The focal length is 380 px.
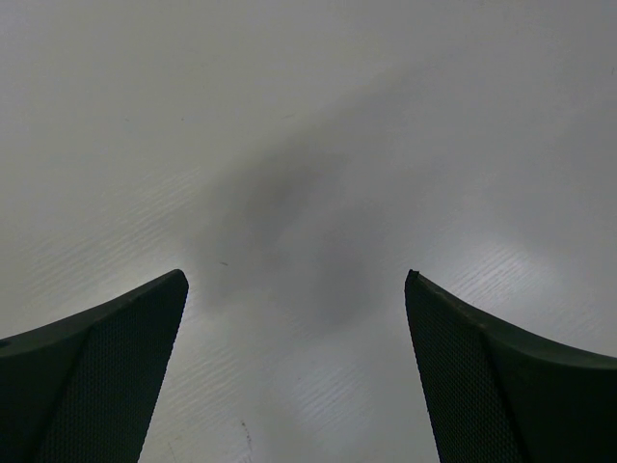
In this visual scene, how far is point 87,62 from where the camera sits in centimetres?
26.4

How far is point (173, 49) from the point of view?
0.899 ft

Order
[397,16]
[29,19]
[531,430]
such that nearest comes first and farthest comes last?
[531,430] → [29,19] → [397,16]

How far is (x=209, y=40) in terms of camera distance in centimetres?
27.8

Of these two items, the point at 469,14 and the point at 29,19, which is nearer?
the point at 29,19

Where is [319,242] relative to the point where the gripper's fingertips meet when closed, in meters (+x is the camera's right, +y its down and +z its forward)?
(0.015, -0.011, 0.142)

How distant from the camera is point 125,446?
0.329ft

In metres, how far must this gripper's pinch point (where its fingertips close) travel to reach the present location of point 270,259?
0.138

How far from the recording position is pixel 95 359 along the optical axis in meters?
0.086

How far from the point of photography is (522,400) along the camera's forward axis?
66 mm

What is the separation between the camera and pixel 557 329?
328mm

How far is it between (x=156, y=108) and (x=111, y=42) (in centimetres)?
5.5

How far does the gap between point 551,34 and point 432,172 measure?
17.0cm

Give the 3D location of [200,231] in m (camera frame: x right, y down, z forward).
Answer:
(-0.079, -0.003, 0.277)

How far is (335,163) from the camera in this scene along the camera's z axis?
0.294 meters

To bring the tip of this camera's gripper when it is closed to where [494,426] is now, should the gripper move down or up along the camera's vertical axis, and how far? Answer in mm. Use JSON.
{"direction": "down", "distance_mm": 22}

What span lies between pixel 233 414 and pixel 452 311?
23.2 cm

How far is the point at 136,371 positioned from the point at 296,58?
25.6cm

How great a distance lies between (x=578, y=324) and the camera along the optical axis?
33.2 cm

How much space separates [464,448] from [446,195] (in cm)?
24.7

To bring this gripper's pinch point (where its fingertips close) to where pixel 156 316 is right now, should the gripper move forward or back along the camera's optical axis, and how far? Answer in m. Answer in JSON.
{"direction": "back", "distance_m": 0.030}

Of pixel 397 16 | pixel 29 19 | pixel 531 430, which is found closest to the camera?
pixel 531 430

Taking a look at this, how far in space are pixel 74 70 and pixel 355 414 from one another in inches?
12.87

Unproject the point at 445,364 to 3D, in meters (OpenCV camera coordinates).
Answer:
(0.037, 0.035, 0.102)

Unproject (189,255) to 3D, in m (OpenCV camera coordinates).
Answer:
(-0.087, 0.015, 0.275)

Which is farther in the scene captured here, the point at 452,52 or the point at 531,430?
the point at 452,52

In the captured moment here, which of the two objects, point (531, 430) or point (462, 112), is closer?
point (531, 430)
